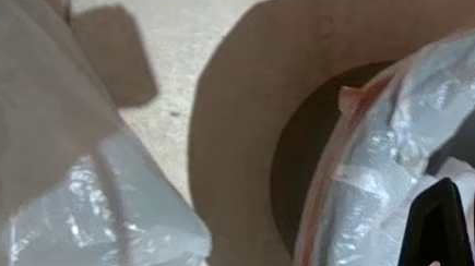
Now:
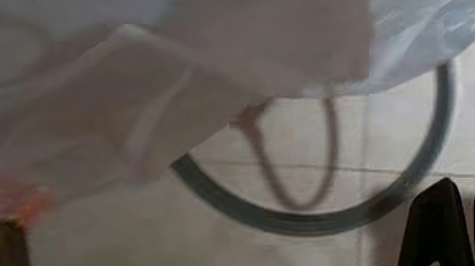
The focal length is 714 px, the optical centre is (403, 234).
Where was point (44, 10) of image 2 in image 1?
out of view
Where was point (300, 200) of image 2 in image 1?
out of view
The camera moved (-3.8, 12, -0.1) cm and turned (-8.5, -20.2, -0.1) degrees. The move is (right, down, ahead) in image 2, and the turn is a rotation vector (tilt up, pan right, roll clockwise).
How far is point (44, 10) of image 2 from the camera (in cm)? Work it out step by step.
Same point in image 1: out of view, so can't triangulate
Depth ≈ 39.5 cm
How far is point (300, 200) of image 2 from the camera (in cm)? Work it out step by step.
Same point in image 1: out of view, so can't triangulate
Depth ≈ 64.7 cm
